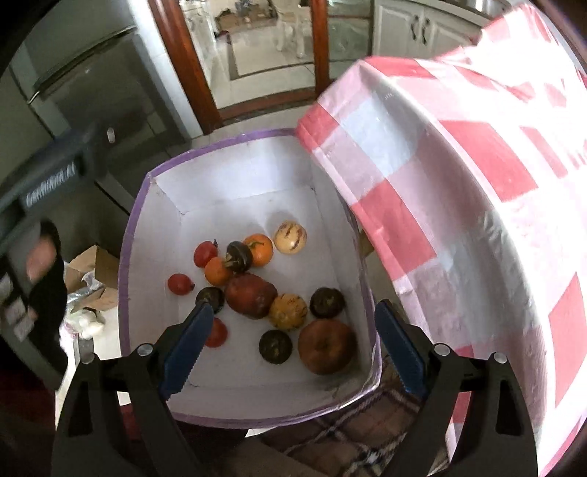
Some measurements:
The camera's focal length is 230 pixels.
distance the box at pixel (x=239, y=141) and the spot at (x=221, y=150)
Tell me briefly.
Estimated: 2.9 cm.
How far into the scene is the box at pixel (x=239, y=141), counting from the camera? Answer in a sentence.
I'd estimate 27.5 cm.
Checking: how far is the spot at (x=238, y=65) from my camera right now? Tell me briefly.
Roughly 166.3 cm from the viewpoint.
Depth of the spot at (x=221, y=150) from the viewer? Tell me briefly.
28.2 cm, roughly.
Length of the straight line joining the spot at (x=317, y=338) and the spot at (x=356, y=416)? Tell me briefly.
Roughly 9.5 cm.
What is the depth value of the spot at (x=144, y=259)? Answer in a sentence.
The depth is 24.9 cm.
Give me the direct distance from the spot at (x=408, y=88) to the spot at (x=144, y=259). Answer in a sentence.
My estimate is 32.9 cm.
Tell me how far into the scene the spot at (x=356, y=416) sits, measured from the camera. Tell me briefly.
Close to 16.6 cm.
